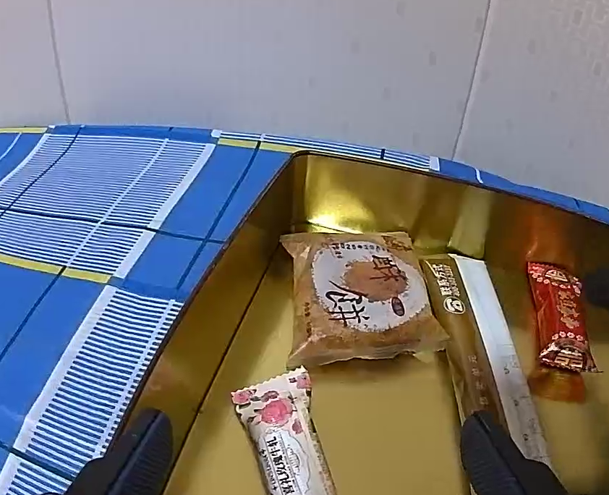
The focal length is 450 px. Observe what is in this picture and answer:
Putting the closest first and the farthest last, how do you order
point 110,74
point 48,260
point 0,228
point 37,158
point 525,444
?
1. point 525,444
2. point 48,260
3. point 0,228
4. point 37,158
5. point 110,74

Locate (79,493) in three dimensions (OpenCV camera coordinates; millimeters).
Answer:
(-45, 47, 69)

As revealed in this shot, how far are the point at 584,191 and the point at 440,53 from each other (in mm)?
190

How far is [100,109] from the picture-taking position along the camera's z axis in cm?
40.0

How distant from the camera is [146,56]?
1.178 feet

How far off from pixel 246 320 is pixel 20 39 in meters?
0.391

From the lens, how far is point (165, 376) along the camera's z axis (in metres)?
0.142

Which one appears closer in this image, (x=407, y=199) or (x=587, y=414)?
(x=587, y=414)

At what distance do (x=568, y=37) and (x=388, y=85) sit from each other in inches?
6.23

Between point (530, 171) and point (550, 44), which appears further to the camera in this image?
point (530, 171)

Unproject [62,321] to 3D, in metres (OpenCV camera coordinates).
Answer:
(-0.128, 0.036, 0.208)

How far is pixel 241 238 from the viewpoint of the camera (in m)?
0.193

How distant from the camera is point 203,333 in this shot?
0.562 ft

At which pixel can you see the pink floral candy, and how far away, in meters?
(297, 468), 0.145 meters

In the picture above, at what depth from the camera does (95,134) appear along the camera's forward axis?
1.176 feet

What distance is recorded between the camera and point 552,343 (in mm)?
191

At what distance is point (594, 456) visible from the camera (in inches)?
6.33

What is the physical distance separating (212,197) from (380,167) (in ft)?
0.386

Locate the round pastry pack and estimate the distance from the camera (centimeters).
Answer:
[362, 297], 19.6 centimeters
